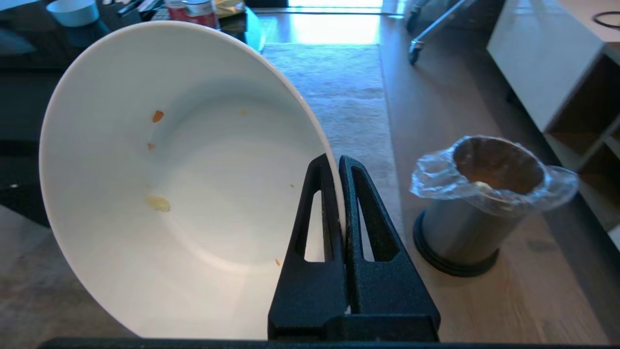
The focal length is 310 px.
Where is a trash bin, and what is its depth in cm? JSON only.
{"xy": [463, 183], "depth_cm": 65.5}
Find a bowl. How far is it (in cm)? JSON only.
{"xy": [78, 16], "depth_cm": 86.4}
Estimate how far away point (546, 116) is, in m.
1.064
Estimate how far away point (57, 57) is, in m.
0.743
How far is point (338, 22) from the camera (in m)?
1.870
